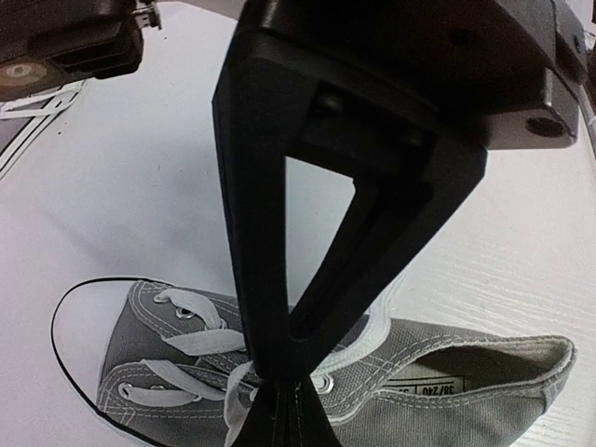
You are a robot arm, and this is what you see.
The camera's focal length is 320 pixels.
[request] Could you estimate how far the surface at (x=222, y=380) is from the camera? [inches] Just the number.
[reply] 4.4
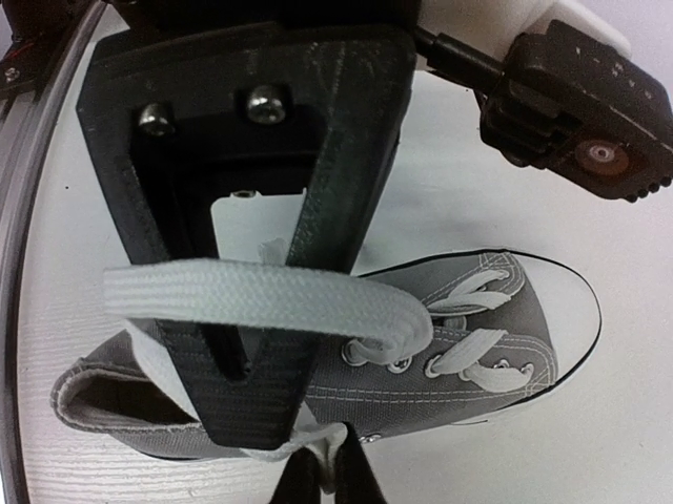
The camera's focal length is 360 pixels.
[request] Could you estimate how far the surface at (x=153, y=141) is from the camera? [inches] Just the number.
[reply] 2.4
